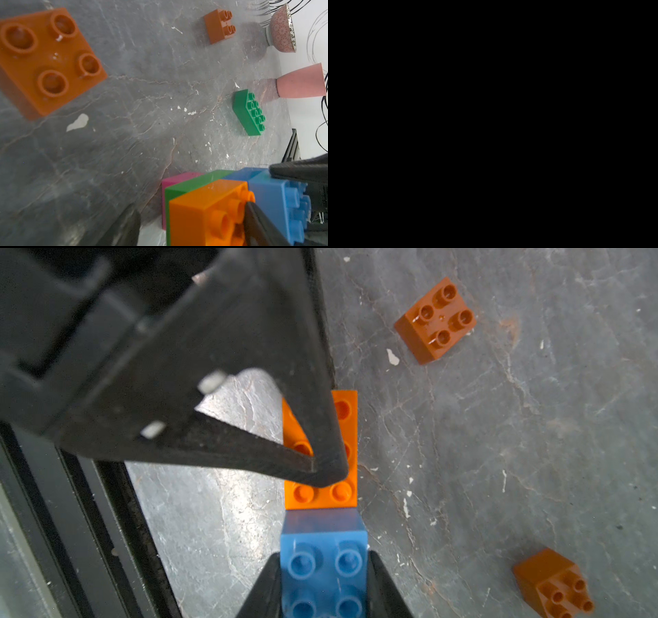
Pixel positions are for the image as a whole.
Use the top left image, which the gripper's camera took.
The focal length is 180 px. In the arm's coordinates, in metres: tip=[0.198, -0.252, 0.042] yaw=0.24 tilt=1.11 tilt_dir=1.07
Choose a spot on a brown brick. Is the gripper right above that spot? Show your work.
Brown brick: at (35, 59)
Going straight down, the gripper lands at: (189, 208)
Gap right in the image: about -0.069 m
Gap up in the image: about 0.057 m
Image right, in the arm's axes = (cos(yaw), sin(yaw)) = (cos(0.24), sin(0.24)) = (0.971, 0.238)
Image up, in the arm's axes = (-sin(yaw), cos(yaw)) = (-0.238, 0.971)
Move = gap right * image right + gap up * image up = -0.069 * (0.971, 0.238) + 0.057 * (-0.238, 0.971) = (-0.081, 0.039) m
Target = tip + move = (0.198, -0.252) + (-0.081, 0.039) = (0.117, -0.213) m
Distance to move = sqrt((-0.081)^2 + 0.039^2) = 0.090 m
Lined up (within 0.02 m)? 0.090 >= 0.02, so no
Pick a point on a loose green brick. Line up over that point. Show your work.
Loose green brick: at (247, 112)
Going straight down, the gripper lands at: (189, 208)
Gap right in the image: about 0.153 m
Gap up in the image: about 0.077 m
Image right, in the arm's axes = (cos(yaw), sin(yaw)) = (cos(0.24), sin(0.24)) = (0.971, 0.238)
Image up, in the arm's axes = (-sin(yaw), cos(yaw)) = (-0.238, 0.971)
Move = gap right * image right + gap up * image up = 0.153 * (0.971, 0.238) + 0.077 * (-0.238, 0.971) = (0.130, 0.111) m
Target = tip + move = (0.198, -0.252) + (0.130, 0.111) = (0.328, -0.141) m
Distance to move = sqrt(0.130^2 + 0.111^2) = 0.171 m
Lined up before the move (within 0.02 m)? 0.171 >= 0.02, so no
